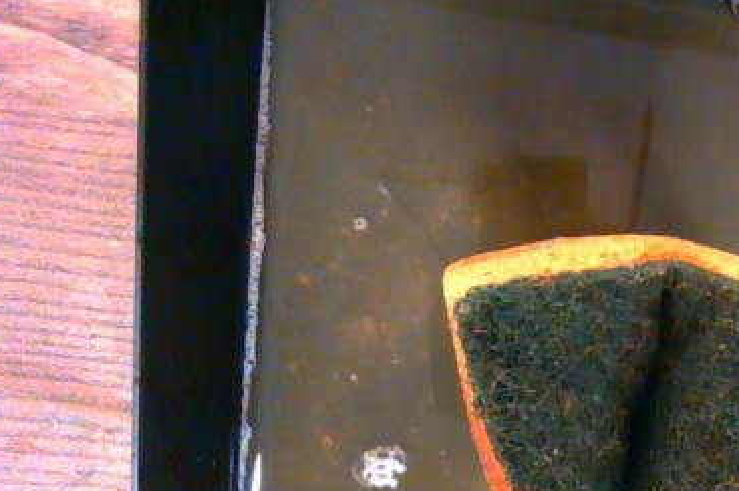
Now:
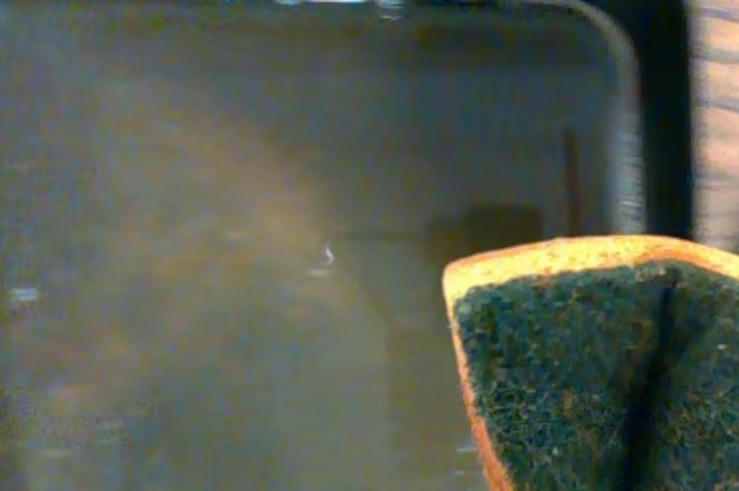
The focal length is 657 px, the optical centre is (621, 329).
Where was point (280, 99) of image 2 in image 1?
[621, 79]
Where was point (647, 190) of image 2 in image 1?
out of view
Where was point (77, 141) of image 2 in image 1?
[434, 86]
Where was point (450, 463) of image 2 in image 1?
hidden
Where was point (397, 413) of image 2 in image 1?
hidden
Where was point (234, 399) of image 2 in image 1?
hidden
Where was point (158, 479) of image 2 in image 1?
[426, 414]
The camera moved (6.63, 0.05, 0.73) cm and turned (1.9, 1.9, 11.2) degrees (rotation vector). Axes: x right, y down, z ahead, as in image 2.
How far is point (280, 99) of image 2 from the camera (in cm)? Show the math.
Same point in image 1: (621, 79)
Lens distortion: small
With the camera's turn undone = (621, 79) rotated by (-1.9, -1.9, -11.2) degrees = (553, 110)
Shift in x = 553 - 280 = 273 px
Pixels from centre = 553 - 621 = -68 px
Depth = (focal length * move right - pixels from centre * move ahead) / shift = (657 * 6.63 - (-68) * 0.73) / 273 = (4355.91 - (-49.64)) / 273 = 4405.55 / 273 = 16.1 cm
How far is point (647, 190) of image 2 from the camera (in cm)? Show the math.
Same point in image 1: out of view, so can't triangulate
Depth by eye ≈ 18.2 cm
